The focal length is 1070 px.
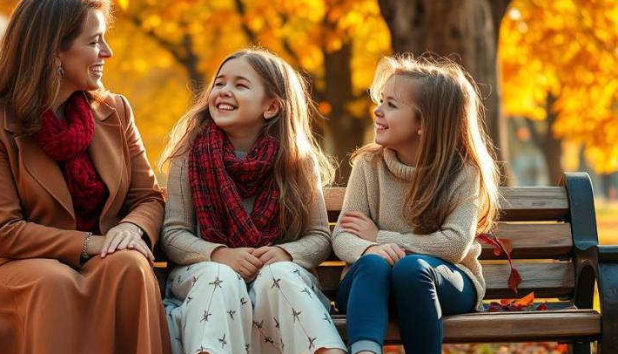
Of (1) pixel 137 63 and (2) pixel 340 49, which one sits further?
(1) pixel 137 63

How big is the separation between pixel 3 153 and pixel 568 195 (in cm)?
233

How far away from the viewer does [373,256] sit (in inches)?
155

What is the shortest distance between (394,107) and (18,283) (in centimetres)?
162

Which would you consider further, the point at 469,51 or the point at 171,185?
the point at 469,51

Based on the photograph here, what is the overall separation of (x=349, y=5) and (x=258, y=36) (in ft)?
9.36

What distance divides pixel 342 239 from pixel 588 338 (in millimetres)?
997

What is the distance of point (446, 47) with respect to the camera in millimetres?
7375

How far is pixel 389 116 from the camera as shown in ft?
14.0

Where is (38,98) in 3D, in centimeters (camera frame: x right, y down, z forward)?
(-102, -30, 399)

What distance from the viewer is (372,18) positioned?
1366 cm

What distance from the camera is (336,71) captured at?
579 inches

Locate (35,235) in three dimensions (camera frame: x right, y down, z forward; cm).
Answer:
(-100, 22, 384)

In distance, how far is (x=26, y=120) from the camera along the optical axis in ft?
13.0

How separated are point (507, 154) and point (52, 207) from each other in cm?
490

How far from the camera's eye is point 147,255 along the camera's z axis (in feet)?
12.6

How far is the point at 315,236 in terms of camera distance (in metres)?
4.23

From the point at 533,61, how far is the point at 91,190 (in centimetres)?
1082

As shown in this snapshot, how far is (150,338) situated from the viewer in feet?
11.7

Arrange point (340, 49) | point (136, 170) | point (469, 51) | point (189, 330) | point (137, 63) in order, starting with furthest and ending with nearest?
point (137, 63), point (340, 49), point (469, 51), point (136, 170), point (189, 330)

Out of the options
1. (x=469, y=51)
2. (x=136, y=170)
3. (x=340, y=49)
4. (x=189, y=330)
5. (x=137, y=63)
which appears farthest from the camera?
(x=137, y=63)

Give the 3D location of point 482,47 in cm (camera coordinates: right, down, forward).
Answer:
(120, -90, 751)

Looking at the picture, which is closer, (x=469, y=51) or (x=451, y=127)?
(x=451, y=127)
